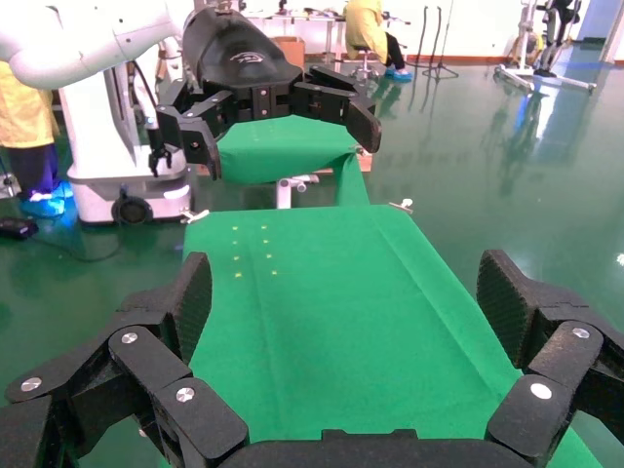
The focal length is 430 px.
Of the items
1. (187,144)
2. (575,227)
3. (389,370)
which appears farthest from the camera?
(575,227)

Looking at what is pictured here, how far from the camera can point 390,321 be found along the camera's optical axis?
744 mm

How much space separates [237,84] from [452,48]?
4.603 m

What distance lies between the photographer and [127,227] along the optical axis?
69.75 inches

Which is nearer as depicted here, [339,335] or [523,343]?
[523,343]

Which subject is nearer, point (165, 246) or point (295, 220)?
point (295, 220)

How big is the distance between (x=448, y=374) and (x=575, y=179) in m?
2.144

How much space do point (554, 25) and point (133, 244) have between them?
3.971 m

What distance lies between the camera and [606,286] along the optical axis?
1595mm

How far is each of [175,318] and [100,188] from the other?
1812mm

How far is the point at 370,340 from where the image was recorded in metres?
0.705

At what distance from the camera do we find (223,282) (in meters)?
0.814

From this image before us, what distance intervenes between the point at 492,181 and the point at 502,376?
6.113 feet

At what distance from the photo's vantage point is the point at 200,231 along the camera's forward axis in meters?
0.959

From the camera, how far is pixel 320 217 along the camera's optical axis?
40.45 inches

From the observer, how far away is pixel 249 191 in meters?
2.047

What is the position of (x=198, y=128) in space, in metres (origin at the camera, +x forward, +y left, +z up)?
(0.259, 0.069, 0.064)

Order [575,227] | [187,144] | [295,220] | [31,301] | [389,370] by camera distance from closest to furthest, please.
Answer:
[187,144] → [389,370] → [295,220] → [31,301] → [575,227]

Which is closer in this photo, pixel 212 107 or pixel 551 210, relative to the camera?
pixel 212 107

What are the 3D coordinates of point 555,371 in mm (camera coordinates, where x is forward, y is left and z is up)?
(87, -51, -29)

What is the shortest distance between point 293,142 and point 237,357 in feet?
2.686

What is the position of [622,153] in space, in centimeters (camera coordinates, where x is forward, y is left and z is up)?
(261.4, -194.4, 50.4)

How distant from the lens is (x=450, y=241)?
1.838 metres
